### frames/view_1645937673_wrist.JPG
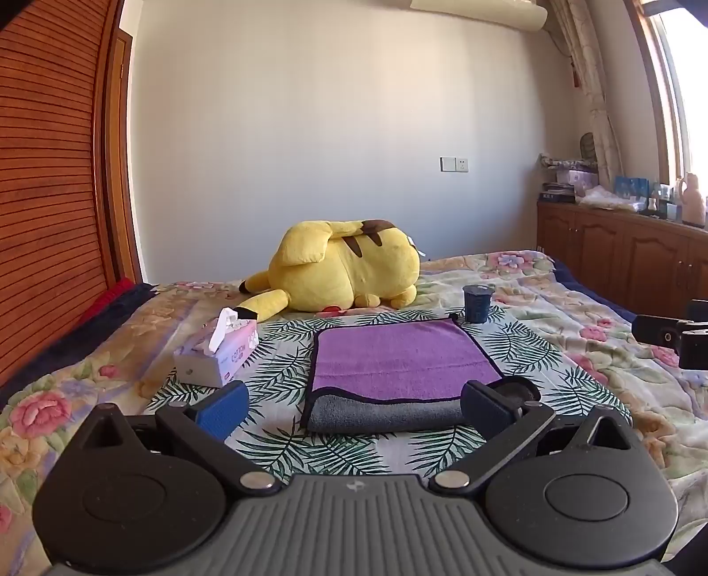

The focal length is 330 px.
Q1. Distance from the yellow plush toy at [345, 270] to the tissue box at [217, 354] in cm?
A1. 42.6 cm

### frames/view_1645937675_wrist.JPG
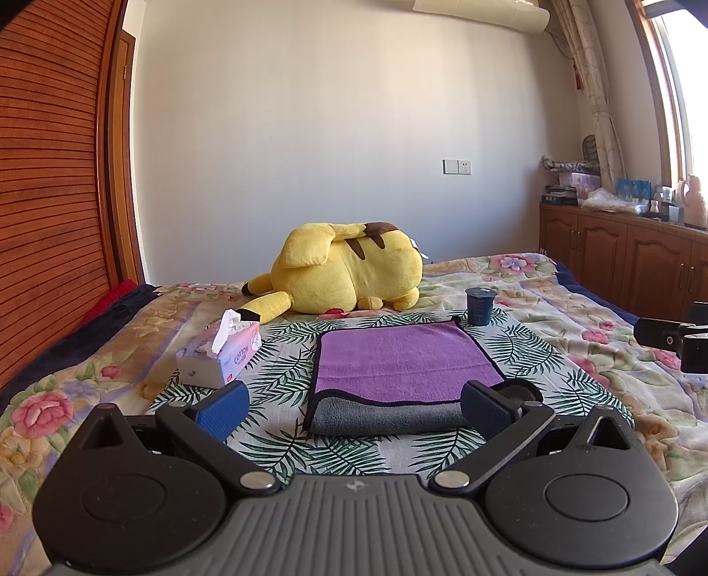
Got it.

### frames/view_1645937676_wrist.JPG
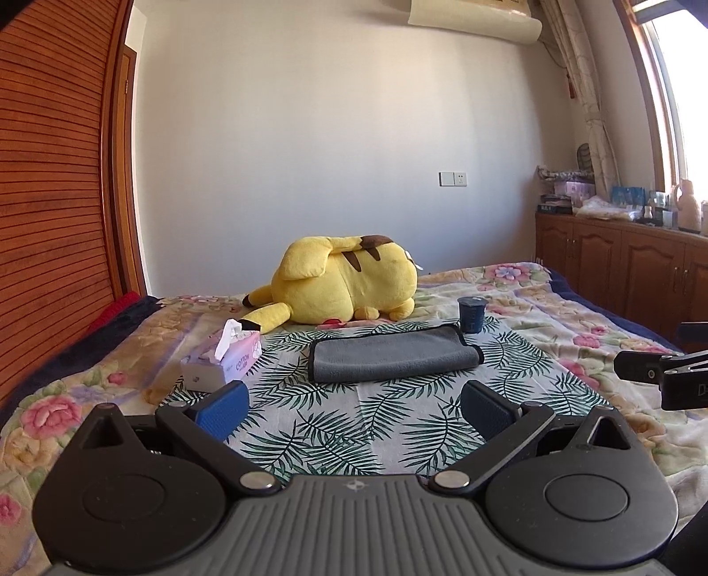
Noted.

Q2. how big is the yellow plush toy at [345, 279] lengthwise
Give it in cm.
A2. 38.0 cm

